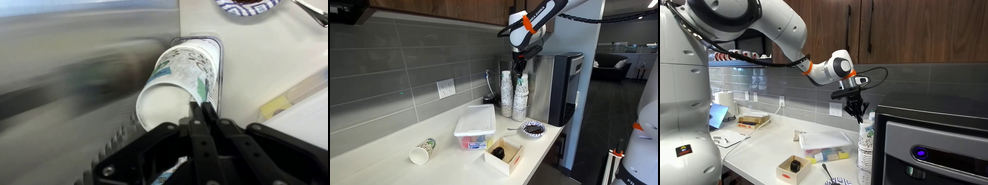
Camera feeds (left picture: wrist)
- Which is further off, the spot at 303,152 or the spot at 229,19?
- the spot at 229,19
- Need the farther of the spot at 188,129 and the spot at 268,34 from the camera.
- the spot at 268,34
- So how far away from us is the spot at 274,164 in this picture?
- roughly 3.1 inches
